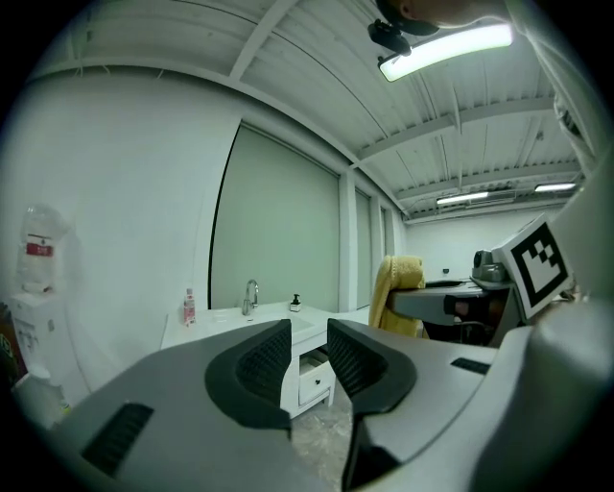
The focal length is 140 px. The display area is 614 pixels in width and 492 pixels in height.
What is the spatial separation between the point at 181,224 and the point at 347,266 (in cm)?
182.5

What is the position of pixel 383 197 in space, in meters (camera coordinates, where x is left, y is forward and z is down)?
(-1.637, 2.935, -1.101)

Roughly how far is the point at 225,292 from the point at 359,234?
7.012ft

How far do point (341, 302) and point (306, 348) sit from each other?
4.105 ft

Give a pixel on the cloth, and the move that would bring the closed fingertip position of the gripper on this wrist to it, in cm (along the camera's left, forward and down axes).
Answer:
(402,272), offset (-10.2, 4.5, -2.3)

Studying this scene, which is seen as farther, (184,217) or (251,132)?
(251,132)

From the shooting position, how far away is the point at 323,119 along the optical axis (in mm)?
1473

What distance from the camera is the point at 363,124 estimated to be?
1.496 meters

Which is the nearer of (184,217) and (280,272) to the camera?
(184,217)

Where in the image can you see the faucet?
[250,294]

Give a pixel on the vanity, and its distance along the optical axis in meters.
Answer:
(213, 323), 0.707 meters

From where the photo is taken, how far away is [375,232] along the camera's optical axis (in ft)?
8.752

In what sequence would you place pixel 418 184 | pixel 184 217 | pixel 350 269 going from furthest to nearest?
pixel 418 184, pixel 350 269, pixel 184 217

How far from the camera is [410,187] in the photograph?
286.0 cm

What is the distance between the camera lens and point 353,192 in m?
2.159

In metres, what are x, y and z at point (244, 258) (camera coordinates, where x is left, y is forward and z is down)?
(0.548, 1.154, 0.101)

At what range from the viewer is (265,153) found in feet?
4.504

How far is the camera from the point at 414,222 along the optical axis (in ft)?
12.437

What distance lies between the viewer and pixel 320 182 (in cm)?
192.1

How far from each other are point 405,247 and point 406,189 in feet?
5.556
